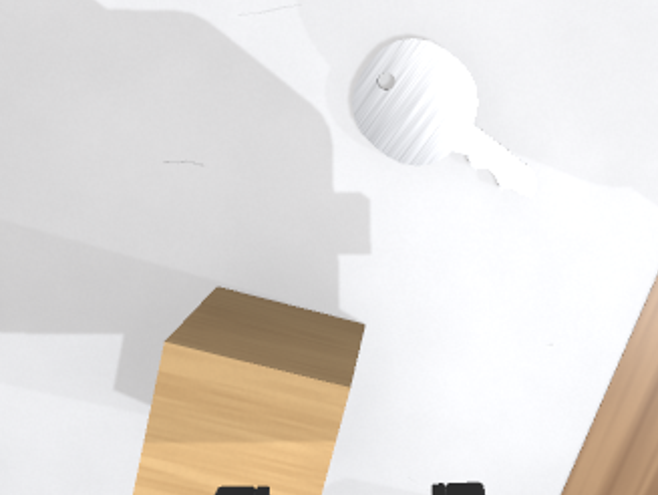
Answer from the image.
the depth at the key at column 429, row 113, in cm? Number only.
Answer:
16.8
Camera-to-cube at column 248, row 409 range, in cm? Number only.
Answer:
15.3
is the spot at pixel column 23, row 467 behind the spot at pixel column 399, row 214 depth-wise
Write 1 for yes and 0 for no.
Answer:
1
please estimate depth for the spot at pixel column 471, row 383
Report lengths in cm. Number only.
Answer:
18.6
